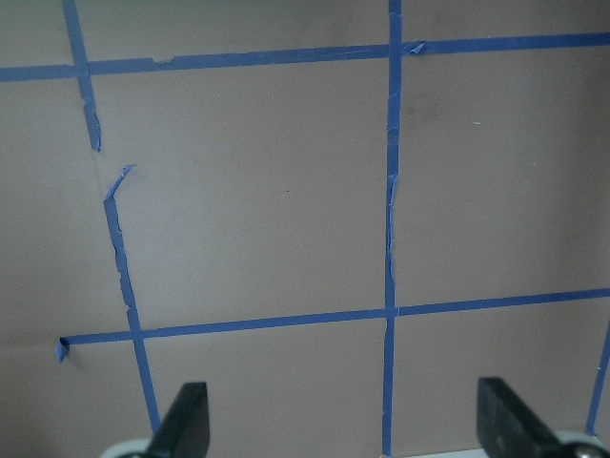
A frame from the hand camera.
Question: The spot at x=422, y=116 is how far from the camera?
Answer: 36.8 cm.

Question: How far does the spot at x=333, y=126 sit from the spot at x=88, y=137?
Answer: 19.7 cm.

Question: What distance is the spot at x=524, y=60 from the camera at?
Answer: 35.9 cm.

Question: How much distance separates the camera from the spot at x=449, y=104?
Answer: 36.7 cm.

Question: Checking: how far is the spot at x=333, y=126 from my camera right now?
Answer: 36.5 cm.

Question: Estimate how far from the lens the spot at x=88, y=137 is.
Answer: 35.2 cm.

